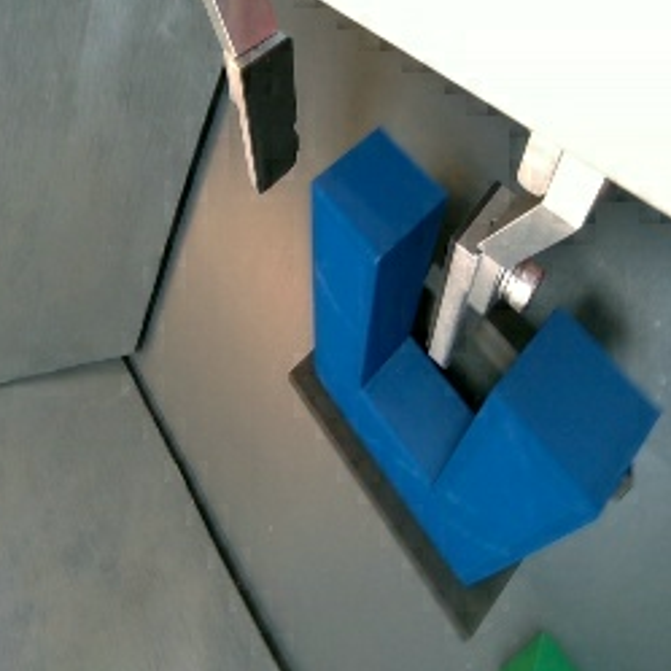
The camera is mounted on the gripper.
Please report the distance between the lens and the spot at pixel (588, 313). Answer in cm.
approx. 17.2 centimeters

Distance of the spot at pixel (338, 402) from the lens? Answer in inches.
approx. 8.1 inches

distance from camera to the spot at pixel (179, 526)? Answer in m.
approx. 0.315 meters

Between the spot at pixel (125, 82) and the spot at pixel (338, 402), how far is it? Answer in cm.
approx. 21.1 centimeters

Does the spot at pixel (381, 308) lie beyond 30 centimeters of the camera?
no

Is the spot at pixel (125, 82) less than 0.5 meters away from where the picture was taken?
yes

